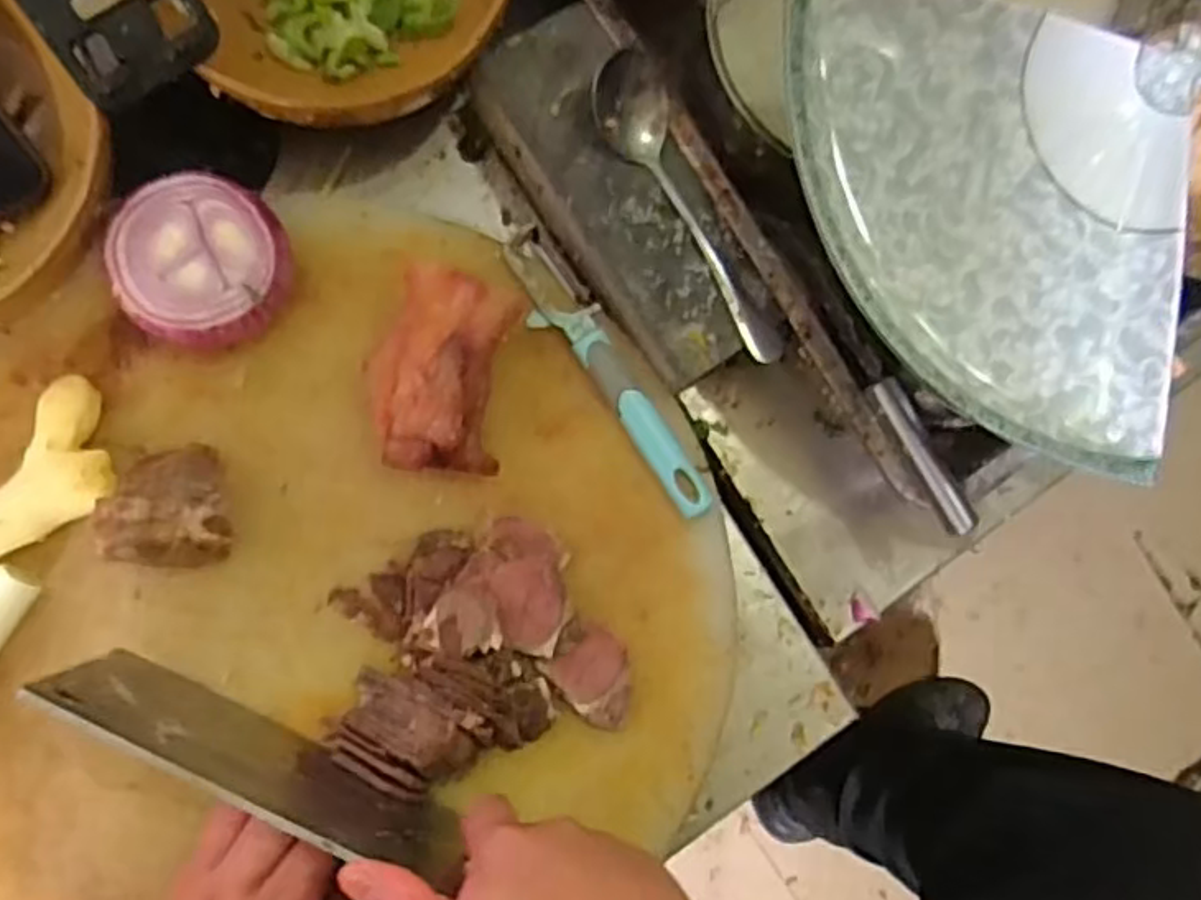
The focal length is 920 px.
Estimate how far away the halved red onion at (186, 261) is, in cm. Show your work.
Edges: (103, 261), (291, 261)
True size ≈ 9.1 cm
Size in pixels = 291 − 103 = 188 px
Depth = focal length × true size ÷ size in pixels = 920 × 9.1 ÷ 188 = 44.5 cm
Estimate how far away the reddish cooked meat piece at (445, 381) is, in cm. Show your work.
Edges: (445, 265), (445, 471)
True size ≈ 10.3 cm
Size in pixels = 471 − 265 = 206 px
Depth = focal length × true size ÷ size in pixels = 920 × 10.3 ÷ 206 = 46.0 cm
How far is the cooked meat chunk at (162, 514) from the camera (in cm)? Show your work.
Edges: (89, 524), (232, 524)
True size ≈ 6.8 cm
Size in pixels = 232 − 89 = 143 px
Depth = focal length × true size ÷ size in pixels = 920 × 6.8 ÷ 143 = 43.7 cm
